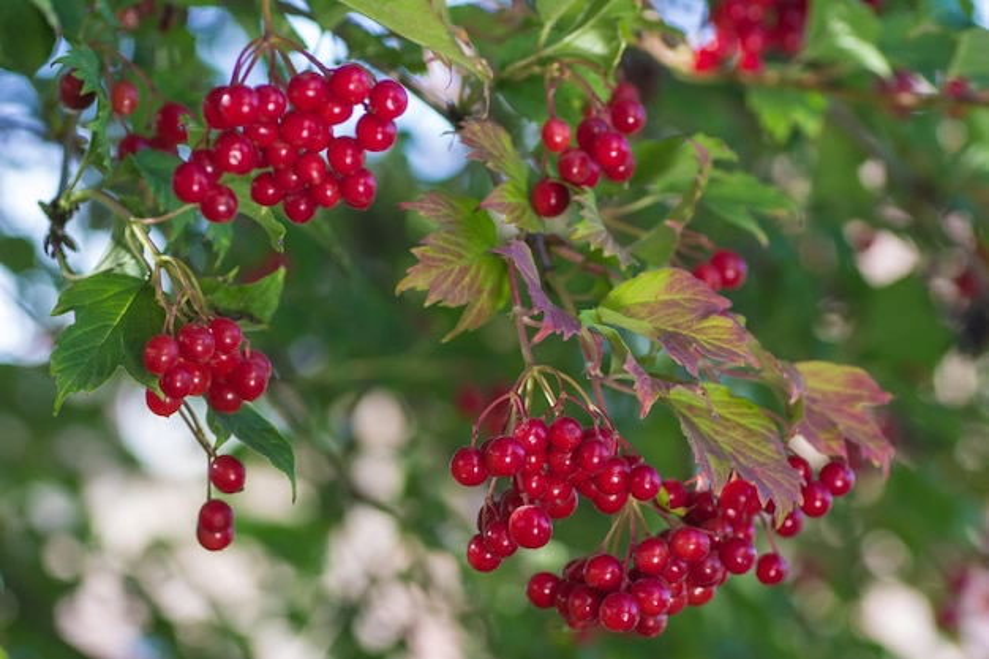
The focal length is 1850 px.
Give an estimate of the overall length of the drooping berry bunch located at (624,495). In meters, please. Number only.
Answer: 0.093
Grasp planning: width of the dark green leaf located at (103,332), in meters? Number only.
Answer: 0.039
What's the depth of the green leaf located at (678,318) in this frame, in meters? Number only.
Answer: 0.458
